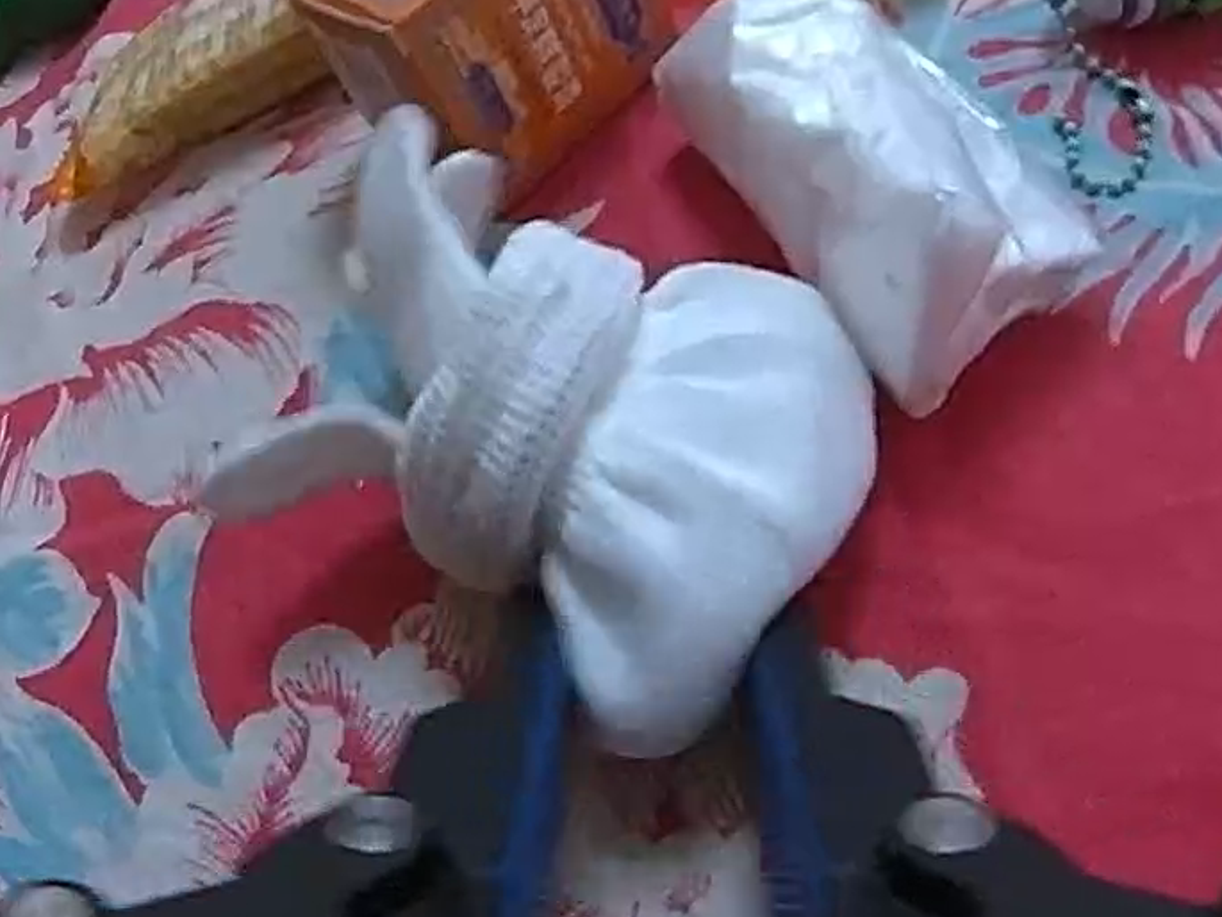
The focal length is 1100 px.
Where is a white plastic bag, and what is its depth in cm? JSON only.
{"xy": [869, 161], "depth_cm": 12.8}
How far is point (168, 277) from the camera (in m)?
0.20
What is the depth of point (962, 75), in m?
0.17
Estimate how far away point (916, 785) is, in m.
0.09
